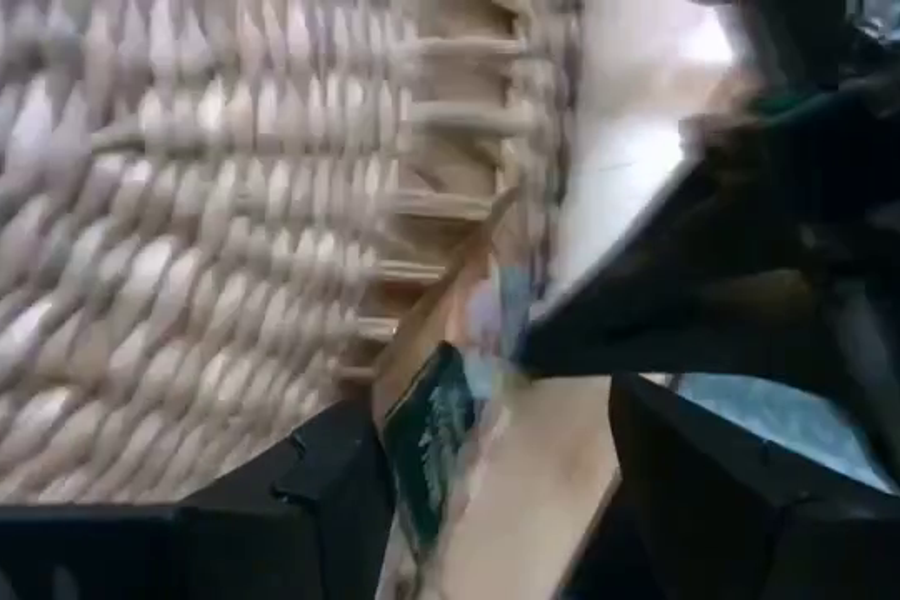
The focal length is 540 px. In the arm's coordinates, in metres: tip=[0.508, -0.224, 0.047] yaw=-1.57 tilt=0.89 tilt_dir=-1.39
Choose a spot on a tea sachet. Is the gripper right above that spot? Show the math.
Tea sachet: pixel (432, 424)
Spot straight below the gripper: (461, 382)
Gap right in the image ≈ -0.010 m
Gap up in the image ≈ -0.006 m
Image right, in the arm's axes = (cos(yaw), sin(yaw)) = (cos(-1.57), sin(-1.57)) = (0.001, -1.000)
Image up, in the arm's axes = (-sin(yaw), cos(yaw)) = (1.000, 0.001)
Move = gap right × image right + gap up × image up = -0.010 × (0.001, -1.000) + (-0.006) × (1.000, 0.001) = (-0.006, 0.010) m
Target = tip + move = (0.508, -0.224) + (-0.006, 0.010) = (0.502, -0.214) m
Distance to move = √((-0.006)² + 0.010²) = 0.012 m
Lined up (within 0.02 m)? 0.012 < 0.02, so yes
